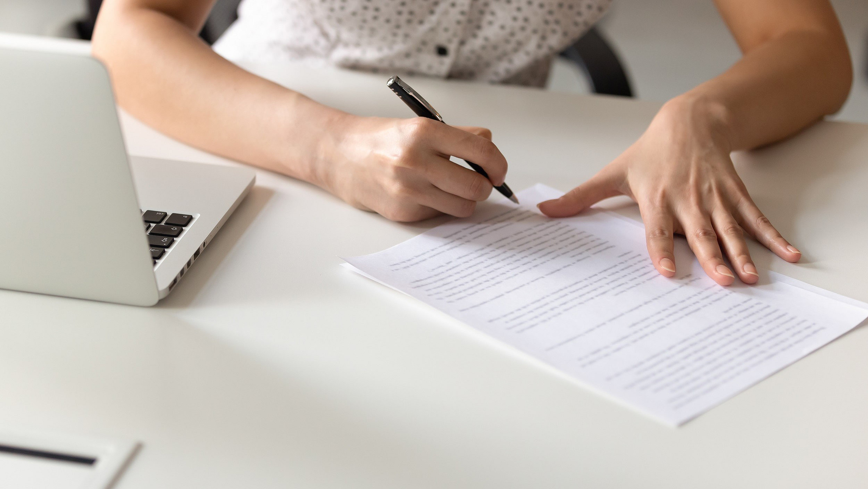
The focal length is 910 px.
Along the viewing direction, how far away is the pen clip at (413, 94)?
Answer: about 66.1cm
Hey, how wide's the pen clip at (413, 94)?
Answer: about 0.5cm
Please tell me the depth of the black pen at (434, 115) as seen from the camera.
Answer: about 68.4cm
